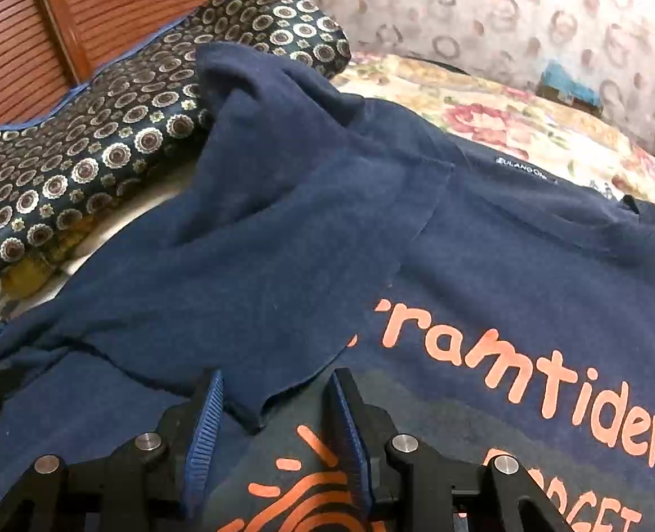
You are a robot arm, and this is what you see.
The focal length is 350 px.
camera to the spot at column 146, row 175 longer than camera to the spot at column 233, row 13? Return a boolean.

False

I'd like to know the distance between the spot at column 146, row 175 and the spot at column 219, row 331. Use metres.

0.116 m.

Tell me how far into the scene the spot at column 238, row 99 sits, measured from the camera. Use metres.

0.174 m.

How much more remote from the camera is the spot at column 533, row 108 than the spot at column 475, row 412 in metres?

0.789 m.

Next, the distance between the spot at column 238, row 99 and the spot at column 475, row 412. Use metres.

0.192 m.

